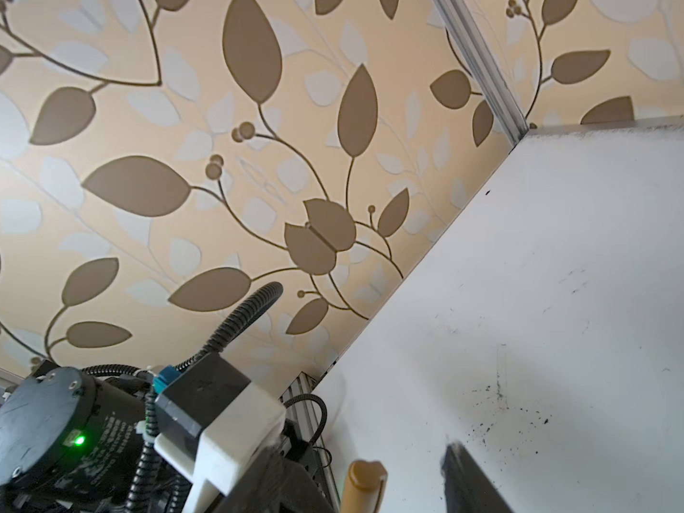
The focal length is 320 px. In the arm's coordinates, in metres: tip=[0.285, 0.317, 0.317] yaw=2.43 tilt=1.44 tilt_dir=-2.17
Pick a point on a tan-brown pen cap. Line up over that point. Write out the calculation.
Tan-brown pen cap: at (364, 493)
Spot straight below the gripper: below the image
Gap right in the image ≈ -0.013 m
Gap up in the image ≈ 0.001 m
Image right, in the arm's axes = (cos(yaw), sin(yaw)) = (cos(2.43), sin(2.43)) = (-0.757, 0.653)
Image up, in the arm's axes = (-sin(yaw), cos(yaw)) = (-0.653, -0.757)
Move = gap right × image right + gap up × image up = -0.013 × (-0.757, 0.653) + 0.001 × (-0.653, -0.757) = (0.009, -0.009) m
Target = tip + move = (0.285, 0.317) + (0.009, -0.009) = (0.294, 0.308) m
Length of the move = √(0.009² + (-0.009)²) = 0.013 m
Lined up already (within 0.02 m)? 0.013 < 0.02, so yes
